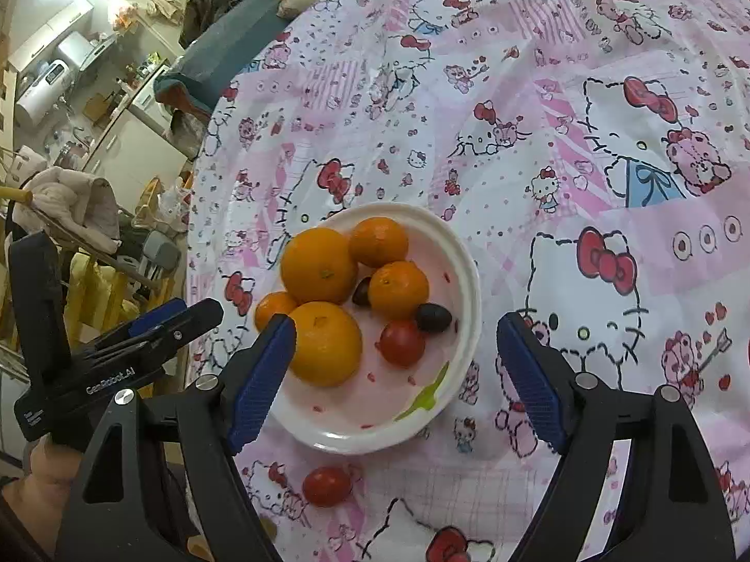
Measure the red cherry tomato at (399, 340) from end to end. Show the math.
Physical size ≈ 3.2 cm
Opposite edges: (388, 323), (415, 364)
Apparent size = √((415 - 388)² + (364 - 323)²) = 49 px
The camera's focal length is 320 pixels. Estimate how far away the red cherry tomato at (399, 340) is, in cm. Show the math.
Depth = focal length × physical size / apparent size = 320 × 3.2 / 49 = 20.9 cm
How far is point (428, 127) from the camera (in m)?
0.290
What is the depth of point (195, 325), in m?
0.157
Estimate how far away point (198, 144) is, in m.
0.704
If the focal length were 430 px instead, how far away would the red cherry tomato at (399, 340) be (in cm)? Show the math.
Depth = focal length × physical size / apparent size = 430 × 3.2 / 49 = 28.1 cm
